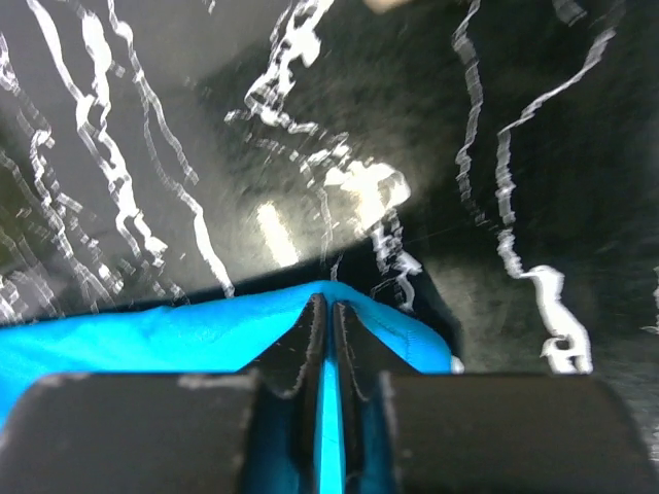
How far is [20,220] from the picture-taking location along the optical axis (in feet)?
0.85

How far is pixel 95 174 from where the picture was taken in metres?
0.21

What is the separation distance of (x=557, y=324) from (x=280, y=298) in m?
0.11

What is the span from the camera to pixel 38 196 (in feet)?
0.78

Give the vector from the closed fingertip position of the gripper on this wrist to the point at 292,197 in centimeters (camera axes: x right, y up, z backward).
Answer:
(-1.5, 4.1, -1.3)

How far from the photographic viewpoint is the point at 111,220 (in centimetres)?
21.9

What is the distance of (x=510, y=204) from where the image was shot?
128mm

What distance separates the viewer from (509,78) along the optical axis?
0.11m

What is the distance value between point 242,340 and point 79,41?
150mm

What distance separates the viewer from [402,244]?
15.1 cm

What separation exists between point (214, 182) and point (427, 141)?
0.09m

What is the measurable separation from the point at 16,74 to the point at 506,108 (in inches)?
8.99

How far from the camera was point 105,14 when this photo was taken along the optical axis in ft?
0.53

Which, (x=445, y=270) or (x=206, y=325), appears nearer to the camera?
(x=445, y=270)

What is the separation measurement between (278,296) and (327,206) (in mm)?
51

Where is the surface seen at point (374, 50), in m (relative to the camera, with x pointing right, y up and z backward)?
(0.013, 0.063, -0.125)

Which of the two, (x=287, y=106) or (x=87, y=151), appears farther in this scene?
(x=87, y=151)

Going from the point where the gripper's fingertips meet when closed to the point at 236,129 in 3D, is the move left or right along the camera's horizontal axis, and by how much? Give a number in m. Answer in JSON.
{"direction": "left", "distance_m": 0.037}

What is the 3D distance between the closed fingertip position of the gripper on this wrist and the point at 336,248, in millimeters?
26

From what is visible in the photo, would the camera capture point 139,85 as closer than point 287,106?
No

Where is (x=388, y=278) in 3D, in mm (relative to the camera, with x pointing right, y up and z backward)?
(22, -11, -160)

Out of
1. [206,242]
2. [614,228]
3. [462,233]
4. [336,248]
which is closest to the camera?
[614,228]

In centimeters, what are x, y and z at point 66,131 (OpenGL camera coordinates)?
(-13.5, 6.1, -20.2)

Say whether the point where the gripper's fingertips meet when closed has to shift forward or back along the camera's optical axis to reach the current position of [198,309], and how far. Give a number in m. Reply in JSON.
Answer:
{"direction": "forward", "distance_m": 0.060}

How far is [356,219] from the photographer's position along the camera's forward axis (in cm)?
15.4

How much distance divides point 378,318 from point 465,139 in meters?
0.07

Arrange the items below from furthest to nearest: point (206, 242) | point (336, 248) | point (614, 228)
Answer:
point (206, 242), point (336, 248), point (614, 228)
